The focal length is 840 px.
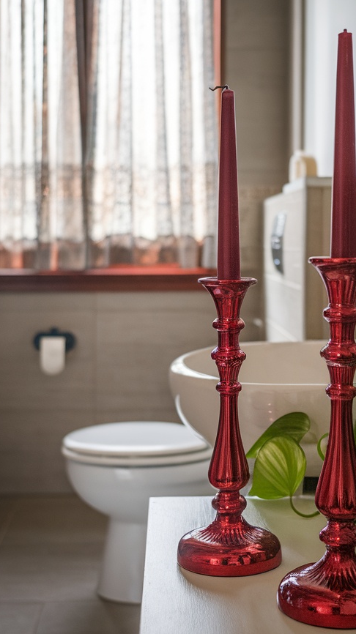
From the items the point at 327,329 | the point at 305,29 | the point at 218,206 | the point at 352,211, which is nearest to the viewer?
the point at 352,211

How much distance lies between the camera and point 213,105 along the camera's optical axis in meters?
2.99

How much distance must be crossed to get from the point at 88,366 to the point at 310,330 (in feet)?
3.93

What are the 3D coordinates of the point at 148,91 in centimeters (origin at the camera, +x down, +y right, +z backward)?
(-81, -11, -300)

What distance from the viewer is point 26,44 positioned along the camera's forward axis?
2.96 metres

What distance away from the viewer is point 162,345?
3.07 meters

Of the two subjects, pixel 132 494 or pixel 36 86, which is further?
pixel 36 86

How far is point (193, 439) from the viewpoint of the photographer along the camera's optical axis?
2229mm

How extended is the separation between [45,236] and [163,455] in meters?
1.22

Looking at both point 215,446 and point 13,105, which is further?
point 13,105

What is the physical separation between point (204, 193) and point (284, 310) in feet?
2.48

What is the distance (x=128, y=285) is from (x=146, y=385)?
1.21 feet

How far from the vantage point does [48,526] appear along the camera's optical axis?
2.79 meters

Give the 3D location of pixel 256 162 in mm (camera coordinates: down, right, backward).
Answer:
(-577, 293, -3097)

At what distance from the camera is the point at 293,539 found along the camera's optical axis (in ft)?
2.54

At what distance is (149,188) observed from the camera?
119 inches

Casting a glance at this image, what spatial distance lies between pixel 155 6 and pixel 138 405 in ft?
4.72

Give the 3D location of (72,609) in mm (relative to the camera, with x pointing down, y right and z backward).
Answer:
(743, -268, -2157)

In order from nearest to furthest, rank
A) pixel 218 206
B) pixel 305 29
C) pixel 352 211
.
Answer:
pixel 352 211 → pixel 218 206 → pixel 305 29

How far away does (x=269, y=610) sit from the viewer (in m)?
0.62

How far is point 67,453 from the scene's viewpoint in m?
2.22

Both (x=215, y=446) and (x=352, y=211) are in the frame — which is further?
(x=215, y=446)

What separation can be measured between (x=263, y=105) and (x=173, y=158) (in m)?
0.40
